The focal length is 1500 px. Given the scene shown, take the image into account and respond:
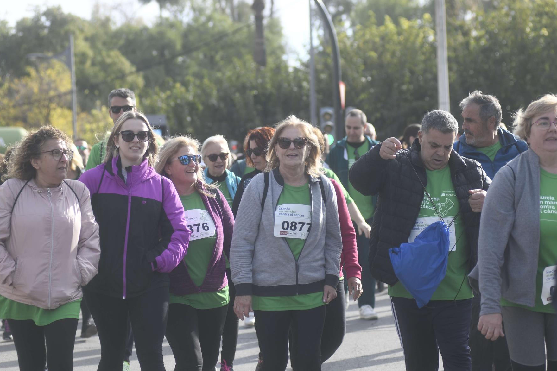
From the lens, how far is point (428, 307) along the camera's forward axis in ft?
27.4

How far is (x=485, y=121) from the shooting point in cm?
983

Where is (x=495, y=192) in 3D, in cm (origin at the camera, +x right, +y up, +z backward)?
(105, -3, -729)

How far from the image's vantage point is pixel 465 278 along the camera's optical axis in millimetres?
8396

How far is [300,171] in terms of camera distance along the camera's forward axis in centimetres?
892

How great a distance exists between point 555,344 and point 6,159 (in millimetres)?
7279

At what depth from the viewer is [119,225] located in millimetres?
8831

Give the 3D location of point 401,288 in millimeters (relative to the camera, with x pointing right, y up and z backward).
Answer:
(690, -577, -8420)

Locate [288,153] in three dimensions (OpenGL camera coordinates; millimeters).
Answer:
(61, 188, -8781)

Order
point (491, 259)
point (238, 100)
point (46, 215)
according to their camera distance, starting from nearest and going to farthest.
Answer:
1. point (491, 259)
2. point (46, 215)
3. point (238, 100)

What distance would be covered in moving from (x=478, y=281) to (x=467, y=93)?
4141 cm

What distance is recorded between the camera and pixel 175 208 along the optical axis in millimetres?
9119

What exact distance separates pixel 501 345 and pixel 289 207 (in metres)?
1.85

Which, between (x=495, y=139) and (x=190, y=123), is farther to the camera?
(x=190, y=123)

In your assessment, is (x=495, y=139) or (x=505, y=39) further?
(x=505, y=39)

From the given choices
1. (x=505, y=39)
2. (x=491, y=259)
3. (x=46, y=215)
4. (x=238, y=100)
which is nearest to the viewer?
(x=491, y=259)

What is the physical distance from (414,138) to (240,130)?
38.9 metres

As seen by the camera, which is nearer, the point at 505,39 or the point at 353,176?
the point at 353,176

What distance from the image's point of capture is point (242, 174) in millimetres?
14946

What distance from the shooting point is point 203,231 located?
974 cm

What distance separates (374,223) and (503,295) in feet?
5.11

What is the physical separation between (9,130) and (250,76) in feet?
33.1

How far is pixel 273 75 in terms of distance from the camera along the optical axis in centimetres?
5669
